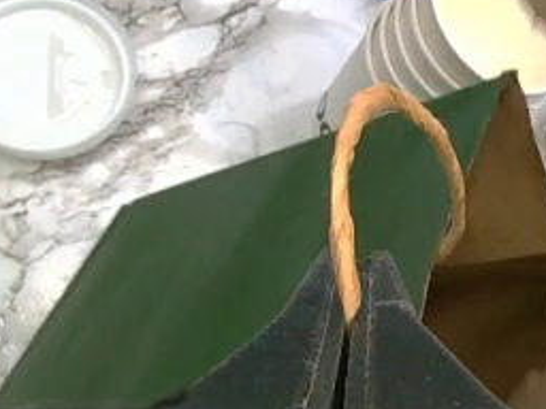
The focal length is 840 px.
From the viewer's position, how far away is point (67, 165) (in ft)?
1.568

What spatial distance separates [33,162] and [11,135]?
0.024 metres

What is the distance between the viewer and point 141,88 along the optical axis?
0.505m

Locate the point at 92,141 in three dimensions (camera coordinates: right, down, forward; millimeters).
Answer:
(-95, -34, 462)

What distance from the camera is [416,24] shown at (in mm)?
388

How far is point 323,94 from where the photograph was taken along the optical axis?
1.790 feet

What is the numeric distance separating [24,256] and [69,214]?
0.032 metres

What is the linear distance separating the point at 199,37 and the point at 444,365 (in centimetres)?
45.8

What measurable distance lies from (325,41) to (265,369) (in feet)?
1.590

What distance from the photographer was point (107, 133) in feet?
1.525

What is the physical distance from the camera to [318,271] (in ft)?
0.433

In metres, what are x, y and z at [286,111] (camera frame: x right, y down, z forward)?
(0.010, -0.059, 0.533)

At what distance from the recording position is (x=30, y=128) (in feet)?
1.500

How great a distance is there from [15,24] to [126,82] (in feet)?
0.216

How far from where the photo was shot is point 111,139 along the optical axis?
491 mm

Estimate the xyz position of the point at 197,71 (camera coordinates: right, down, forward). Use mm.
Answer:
(-45, -82, 521)

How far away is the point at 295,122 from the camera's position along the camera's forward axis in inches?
20.97
